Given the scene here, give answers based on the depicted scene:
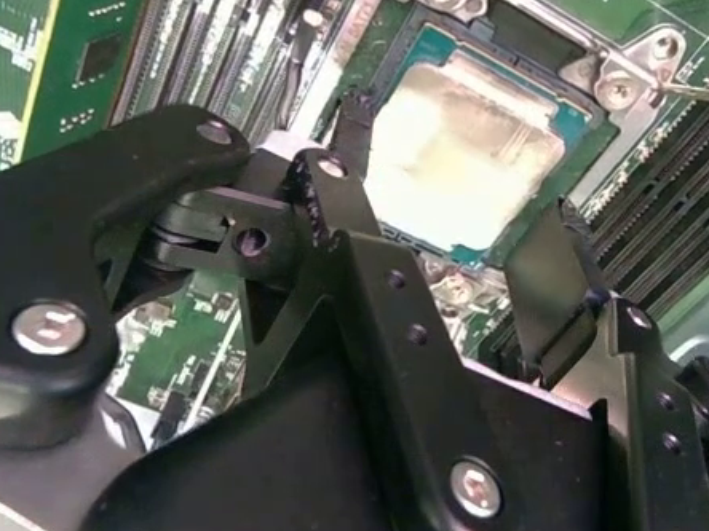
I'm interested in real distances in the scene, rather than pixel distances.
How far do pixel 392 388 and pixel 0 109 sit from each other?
141mm

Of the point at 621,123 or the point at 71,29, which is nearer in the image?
the point at 71,29

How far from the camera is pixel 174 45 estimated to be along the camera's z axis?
0.473 feet

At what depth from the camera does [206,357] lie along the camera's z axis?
21.5cm

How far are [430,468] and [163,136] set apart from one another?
0.063 metres

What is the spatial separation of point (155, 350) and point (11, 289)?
0.156 metres

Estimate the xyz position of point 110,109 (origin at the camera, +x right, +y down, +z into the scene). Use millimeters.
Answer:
(-57, -37, 152)

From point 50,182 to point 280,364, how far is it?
0.041 meters

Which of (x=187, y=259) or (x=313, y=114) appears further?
(x=313, y=114)

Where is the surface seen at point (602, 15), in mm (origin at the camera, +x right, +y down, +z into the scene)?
(54, -55, 131)

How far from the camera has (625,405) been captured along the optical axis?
8.7cm

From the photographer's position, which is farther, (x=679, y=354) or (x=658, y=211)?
(x=679, y=354)

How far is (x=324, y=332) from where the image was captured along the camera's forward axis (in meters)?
0.092

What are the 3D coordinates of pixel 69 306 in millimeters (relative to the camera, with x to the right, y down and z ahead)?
(-28, 4, 65)

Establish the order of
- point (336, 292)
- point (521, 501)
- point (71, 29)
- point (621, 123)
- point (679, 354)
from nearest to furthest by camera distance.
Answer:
point (521, 501) < point (336, 292) < point (71, 29) < point (621, 123) < point (679, 354)

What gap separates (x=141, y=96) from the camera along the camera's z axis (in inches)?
6.03

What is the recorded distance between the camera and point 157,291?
9.8cm

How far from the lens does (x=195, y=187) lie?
95 mm

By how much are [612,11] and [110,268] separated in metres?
0.113

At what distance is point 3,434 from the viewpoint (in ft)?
0.199

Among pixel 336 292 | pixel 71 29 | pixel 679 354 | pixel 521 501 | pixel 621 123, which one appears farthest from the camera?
pixel 679 354

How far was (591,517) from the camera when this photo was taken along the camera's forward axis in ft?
0.245

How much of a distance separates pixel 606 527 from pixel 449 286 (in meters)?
0.106
